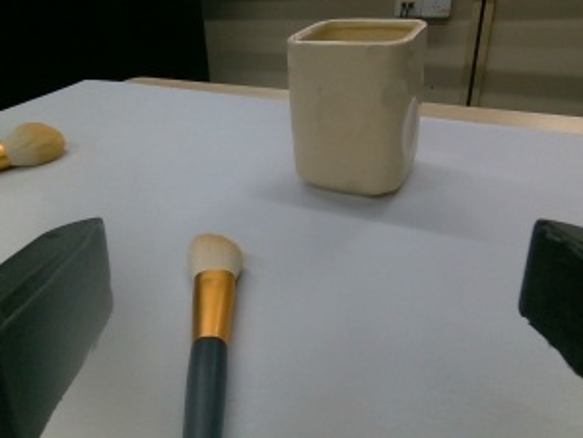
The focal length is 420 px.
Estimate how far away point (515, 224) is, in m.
0.264
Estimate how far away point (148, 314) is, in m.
0.227
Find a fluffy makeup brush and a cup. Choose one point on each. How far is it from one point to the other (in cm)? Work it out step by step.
Fluffy makeup brush: pixel (32, 146), depth ≈ 39.8 cm
Cup: pixel (354, 57), depth ≈ 25.4 cm
Offset across the image ≈ 28.0 cm
Depth offset = 39.8 - 25.4 = 14.4 cm
Straight-line distance = √(offset across the image² + depth offset²) = √(28.0² + 14.4²) = 31.5 cm
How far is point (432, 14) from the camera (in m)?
1.337
